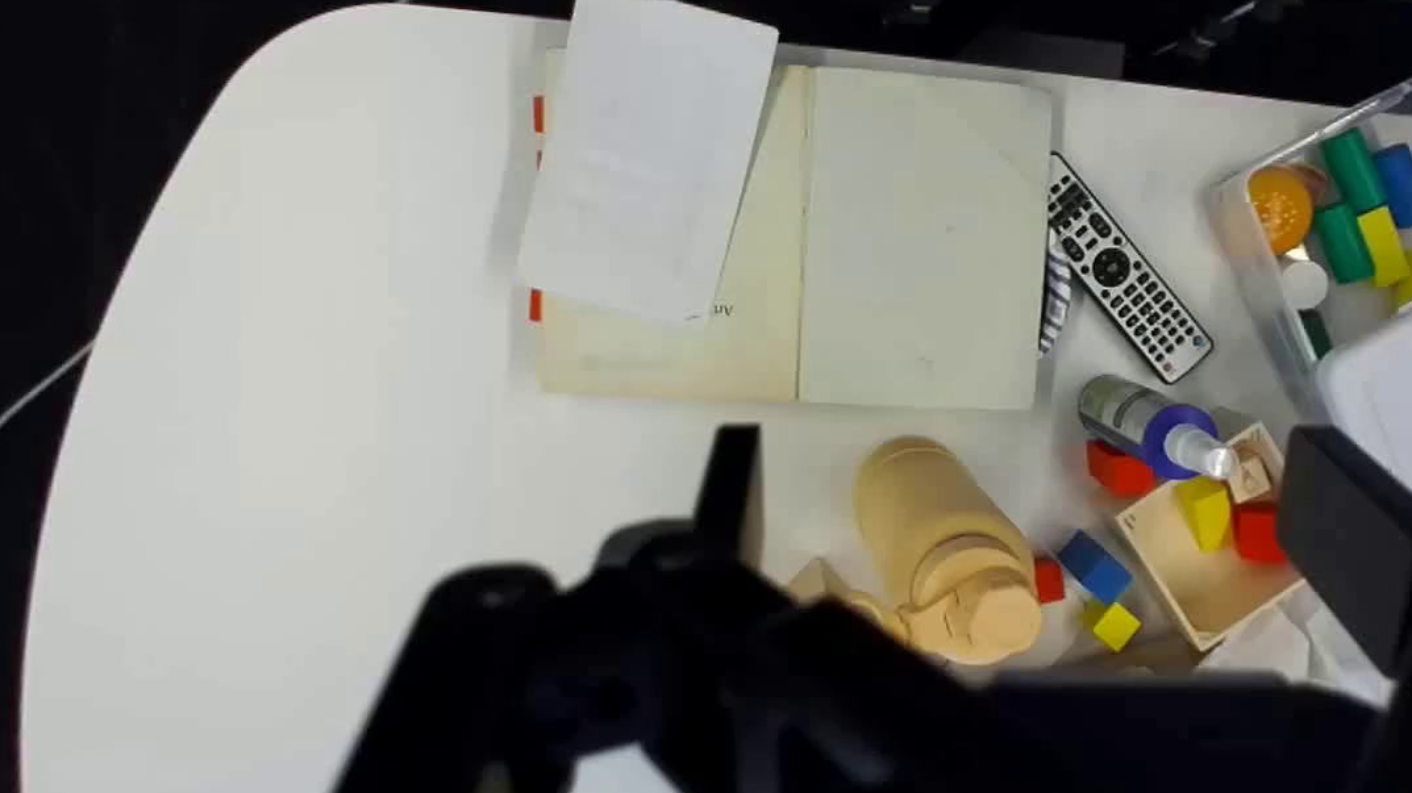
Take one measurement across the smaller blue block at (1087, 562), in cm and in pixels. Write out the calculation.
Real size: about 5.7 cm
Edges: (1067, 543), (1121, 593)
Size in the image = sqrt((1121 - 1067)^2 + (593 - 543)^2) = 74 px
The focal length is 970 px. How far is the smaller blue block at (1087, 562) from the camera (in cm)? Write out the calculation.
Depth = focal length * real size / size in the image = 970 * 5.7 / 74 = 74.7 cm
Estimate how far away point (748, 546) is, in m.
0.13
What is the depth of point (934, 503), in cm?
60.2
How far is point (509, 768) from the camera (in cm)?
8.8
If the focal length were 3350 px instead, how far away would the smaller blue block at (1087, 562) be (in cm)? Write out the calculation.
Depth = focal length * real size / size in the image = 3350 * 5.7 / 74 = 258.0 cm
